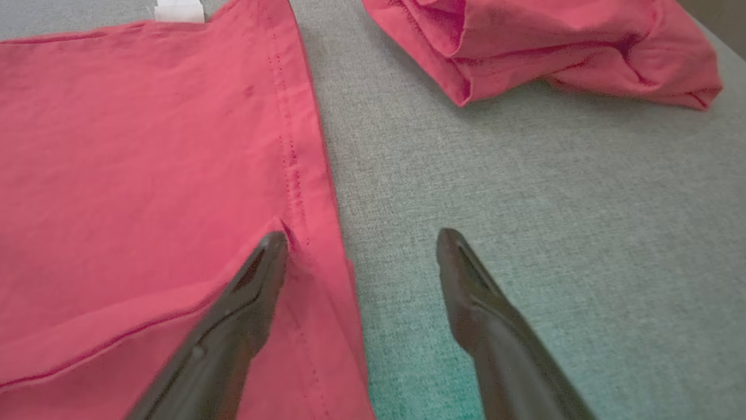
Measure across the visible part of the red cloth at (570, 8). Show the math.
Physical span ≈ 14.8 cm
Endpoints: (365, 5), (682, 10)
Span in the image = √((682 - 365)² + (10 - 5)²) = 317 px
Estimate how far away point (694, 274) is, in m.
0.134
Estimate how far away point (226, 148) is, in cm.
15.8
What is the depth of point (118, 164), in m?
0.155
